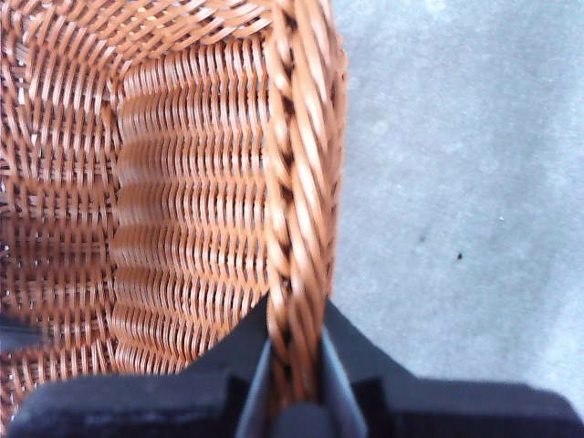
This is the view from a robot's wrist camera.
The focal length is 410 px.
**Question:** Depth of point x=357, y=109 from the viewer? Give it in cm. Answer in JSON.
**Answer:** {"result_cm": 29.8}

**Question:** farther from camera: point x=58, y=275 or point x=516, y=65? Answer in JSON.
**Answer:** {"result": "point x=516, y=65"}

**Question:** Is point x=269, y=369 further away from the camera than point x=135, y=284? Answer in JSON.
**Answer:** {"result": false}

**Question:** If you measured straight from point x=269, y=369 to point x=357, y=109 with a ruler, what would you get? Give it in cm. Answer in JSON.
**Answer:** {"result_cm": 23.8}

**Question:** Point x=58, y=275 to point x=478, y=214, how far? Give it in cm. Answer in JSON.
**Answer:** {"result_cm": 24.2}

